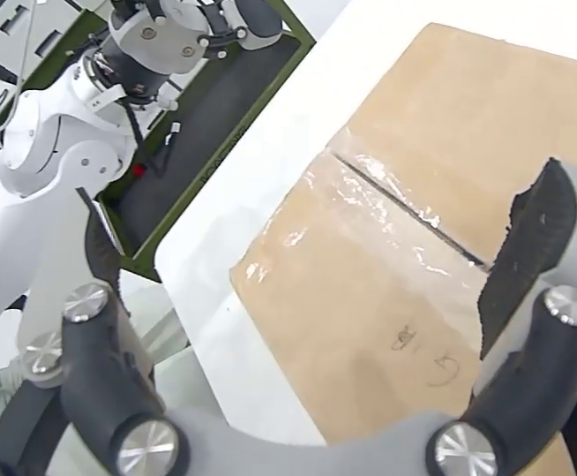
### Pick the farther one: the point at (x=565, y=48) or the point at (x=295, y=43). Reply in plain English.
The point at (x=295, y=43), I'd say.

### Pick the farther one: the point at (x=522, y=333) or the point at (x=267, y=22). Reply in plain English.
The point at (x=267, y=22), I'd say.

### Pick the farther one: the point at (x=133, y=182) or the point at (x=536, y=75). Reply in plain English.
The point at (x=133, y=182), I'd say.

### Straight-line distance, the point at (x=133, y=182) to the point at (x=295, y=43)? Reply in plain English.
approx 21.5 in

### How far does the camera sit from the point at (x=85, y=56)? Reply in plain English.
13.4 in or so.

